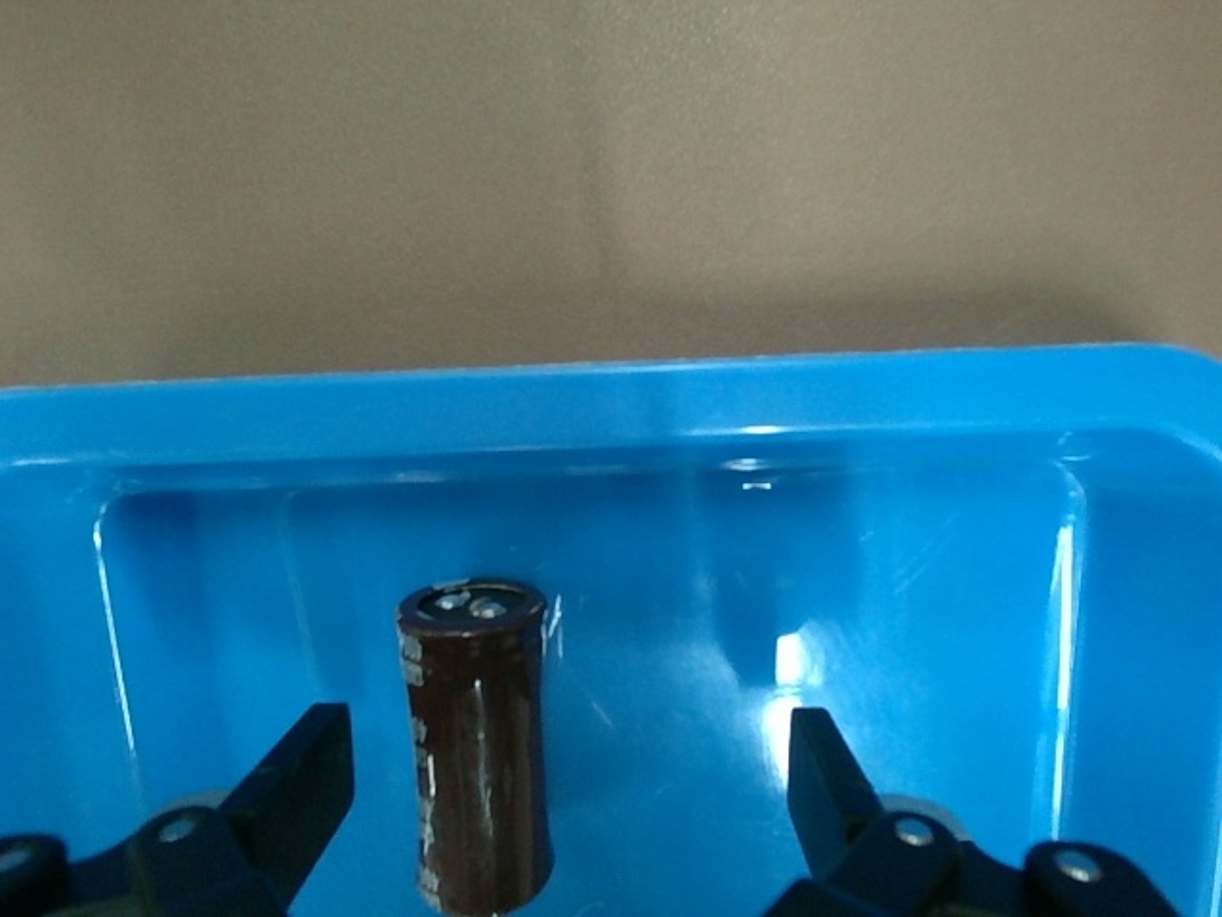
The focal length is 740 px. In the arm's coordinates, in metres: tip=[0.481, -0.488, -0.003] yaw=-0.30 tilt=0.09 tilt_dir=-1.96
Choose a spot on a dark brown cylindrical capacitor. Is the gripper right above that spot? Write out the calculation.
Dark brown cylindrical capacitor: pixel (472, 631)
Where the gripper would land: (572, 735)
Error right in the picture ≈ -0.015 m
Error up in the picture ≈ 0.036 m
Picture right, in the arm's axes = (cos(yaw), sin(yaw)) = (cos(-0.30), sin(-0.30)) = (0.955, -0.296)
Picture up, in the arm's axes = (-sin(yaw), cos(yaw)) = (0.296, 0.955)
Move = error right * picture right + error up * picture up = -0.015 * (0.955, -0.296) + 0.036 * (0.296, 0.955) = (-0.004, 0.039) m
New position = tip + move = (0.481, -0.488) + (-0.004, 0.039) = (0.477, -0.449) m
Distance to move = sqrt((-0.004)^2 + 0.039^2) = 0.039 m
Lined up (within 0.02 m)? 0.039 >= 0.02, so no
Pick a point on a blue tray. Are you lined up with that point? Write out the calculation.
Blue tray: pixel (957, 553)
Where the gripper would land: (572, 735)
Error right in the picture ≈ 0.085 m
Error up in the picture ≈ 0.042 m
Picture right, in the arm's axes = (cos(yaw), sin(yaw)) = (cos(-0.30), sin(-0.30)) = (0.955, -0.296)
Picture up, in the arm's axes = (-sin(yaw), cos(yaw)) = (0.296, 0.955)
Move = error right * picture right + error up * picture up = 0.085 * (0.955, -0.296) + 0.042 * (0.296, 0.955) = (0.094, 0.015) m
New position = tip + move = (0.481, -0.488) + (0.094, 0.015) = (0.575, -0.473) m
Distance to move = sqrt(0.094^2 + 0.015^2) = 0.095 m
Lined up (within 0.02 m)? 0.095 >= 0.02, so no
